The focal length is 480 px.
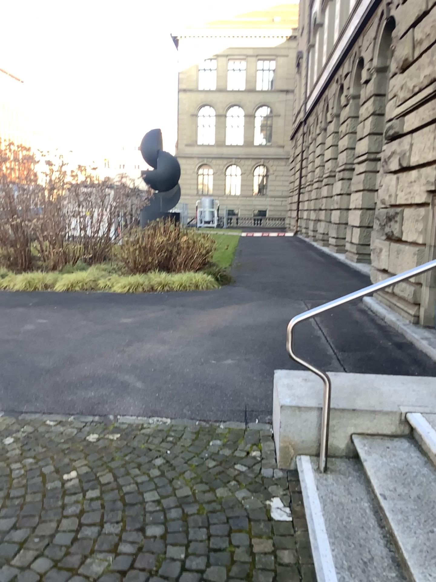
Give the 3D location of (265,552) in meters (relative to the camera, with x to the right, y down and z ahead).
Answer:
(0.23, 1.29, 2.31)

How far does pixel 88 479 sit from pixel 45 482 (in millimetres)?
254

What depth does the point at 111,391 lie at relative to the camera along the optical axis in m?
4.38

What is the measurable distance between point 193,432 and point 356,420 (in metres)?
1.26

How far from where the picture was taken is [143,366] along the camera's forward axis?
16.3 ft

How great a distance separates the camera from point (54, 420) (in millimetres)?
3785

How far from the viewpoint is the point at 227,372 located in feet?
16.0

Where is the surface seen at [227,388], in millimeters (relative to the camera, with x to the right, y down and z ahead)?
(93, 969, 4473)

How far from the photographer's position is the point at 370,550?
2170mm

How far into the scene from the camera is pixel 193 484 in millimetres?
2881

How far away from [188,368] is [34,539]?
267cm

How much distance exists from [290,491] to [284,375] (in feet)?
2.63

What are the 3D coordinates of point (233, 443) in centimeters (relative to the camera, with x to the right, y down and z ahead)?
(12, 113, 342)

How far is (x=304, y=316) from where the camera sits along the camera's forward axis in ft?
8.61

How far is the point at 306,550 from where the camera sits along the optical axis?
2.33 meters

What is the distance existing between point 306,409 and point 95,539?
4.61ft

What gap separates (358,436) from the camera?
294 centimetres
